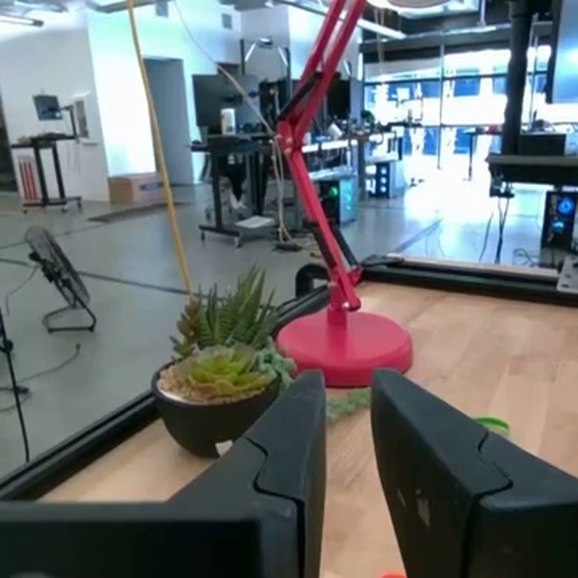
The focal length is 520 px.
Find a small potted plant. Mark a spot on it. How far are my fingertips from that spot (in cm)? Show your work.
Where the fingertips would meet: at (344, 385), depth ~ 11.0 cm
Small potted plant: at (225, 376), depth ~ 38.0 cm
Ahead = object depth - fingertip depth = 38.0 - 11.0 = 27.0 cm
Right of the fingertips ~ -6.2 cm
Down from the fingertips ~ 4.1 cm
Straight-line distance = sqrt(ahead**2 + right**2 + down**2) = sqrt(27.0**2 + (-6.2)**2 + 4.1**2) = 28.0 cm
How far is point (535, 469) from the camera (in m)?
0.064
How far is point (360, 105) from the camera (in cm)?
442.1
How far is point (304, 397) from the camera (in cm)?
9.0
